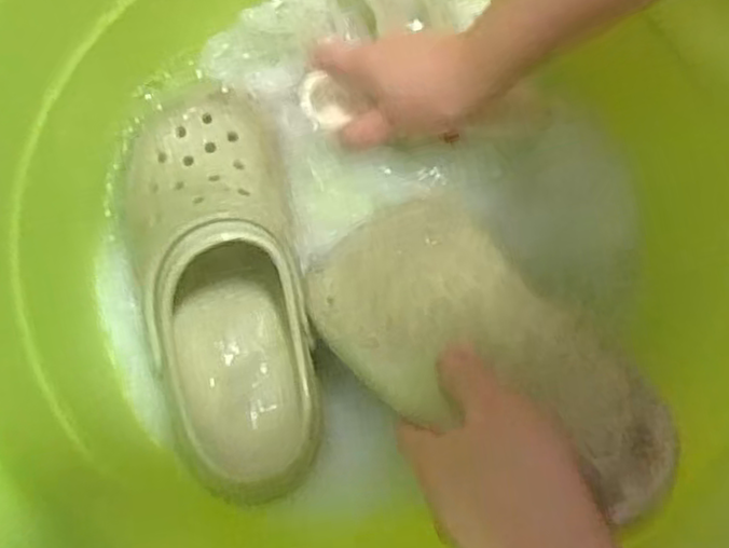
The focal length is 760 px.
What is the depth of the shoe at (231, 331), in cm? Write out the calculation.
Edge pixels: (189, 95), (257, 503)
Physical size across the view ≈ 24.8 cm
Size in pixels = √((257 - 189)² + (503 - 95)²) = 414 px
Distance = focal length × physical size / size in pixels = 760 × 24.8 / 414 = 45.5 cm
